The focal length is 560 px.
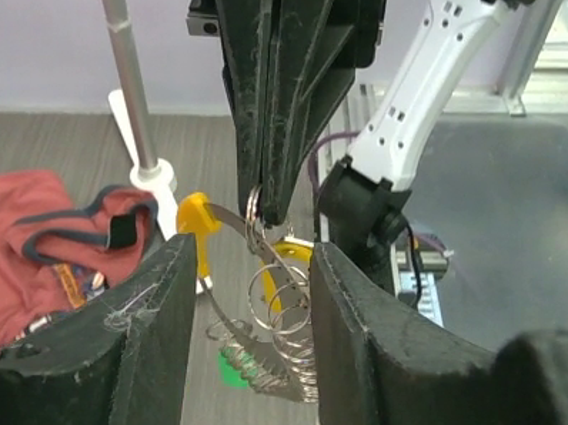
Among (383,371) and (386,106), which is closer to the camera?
(383,371)

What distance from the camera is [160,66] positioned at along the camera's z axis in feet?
2.673

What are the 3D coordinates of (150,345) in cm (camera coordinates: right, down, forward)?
(-2.1, 2.1, 8.9)

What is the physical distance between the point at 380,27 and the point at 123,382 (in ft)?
0.568

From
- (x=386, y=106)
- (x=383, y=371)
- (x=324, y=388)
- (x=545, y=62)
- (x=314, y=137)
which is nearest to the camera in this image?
(x=383, y=371)

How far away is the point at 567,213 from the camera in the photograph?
2.343ft

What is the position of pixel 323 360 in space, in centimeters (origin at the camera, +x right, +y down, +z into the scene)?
(0.8, 2.9, 11.4)

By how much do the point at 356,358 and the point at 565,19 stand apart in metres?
1.084

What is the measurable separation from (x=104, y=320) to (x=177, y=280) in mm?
28

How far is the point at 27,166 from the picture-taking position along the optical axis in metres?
0.749

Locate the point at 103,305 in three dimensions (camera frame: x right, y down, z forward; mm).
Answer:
(-30, 16, 94)

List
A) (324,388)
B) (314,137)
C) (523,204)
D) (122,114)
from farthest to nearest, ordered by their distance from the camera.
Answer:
(122,114)
(523,204)
(314,137)
(324,388)

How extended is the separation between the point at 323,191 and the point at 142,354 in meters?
0.496

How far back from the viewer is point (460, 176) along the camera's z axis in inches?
29.56

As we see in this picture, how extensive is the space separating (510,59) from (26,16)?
0.693m

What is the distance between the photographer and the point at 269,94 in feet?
0.561

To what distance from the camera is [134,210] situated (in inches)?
25.98

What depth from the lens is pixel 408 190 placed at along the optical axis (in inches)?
22.19

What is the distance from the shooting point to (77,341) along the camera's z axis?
77 millimetres

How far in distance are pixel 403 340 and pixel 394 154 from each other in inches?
18.36

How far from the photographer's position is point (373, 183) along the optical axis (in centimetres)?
54.6

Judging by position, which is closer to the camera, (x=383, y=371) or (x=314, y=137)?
(x=383, y=371)

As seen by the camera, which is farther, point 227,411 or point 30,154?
point 30,154
